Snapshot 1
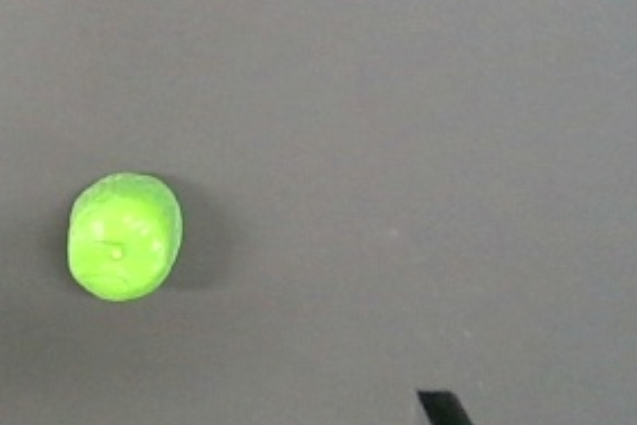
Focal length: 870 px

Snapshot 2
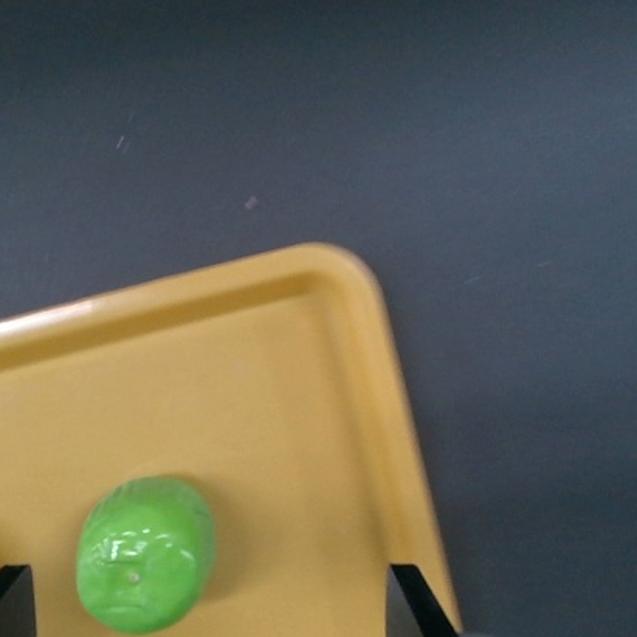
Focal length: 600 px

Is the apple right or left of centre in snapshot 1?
left
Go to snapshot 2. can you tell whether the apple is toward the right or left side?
left
